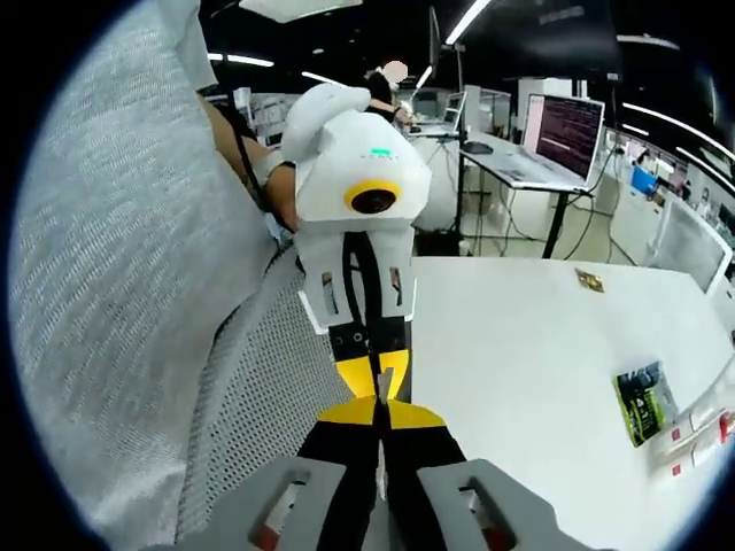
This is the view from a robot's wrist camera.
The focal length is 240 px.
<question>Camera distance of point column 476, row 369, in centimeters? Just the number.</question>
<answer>25.7</answer>
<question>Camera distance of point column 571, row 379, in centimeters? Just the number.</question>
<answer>22.1</answer>
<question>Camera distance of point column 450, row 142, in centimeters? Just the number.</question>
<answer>134.9</answer>
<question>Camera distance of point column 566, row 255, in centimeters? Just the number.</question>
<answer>165.7</answer>
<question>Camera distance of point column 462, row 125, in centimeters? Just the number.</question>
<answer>101.6</answer>
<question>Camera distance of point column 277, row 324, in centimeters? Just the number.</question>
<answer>16.9</answer>
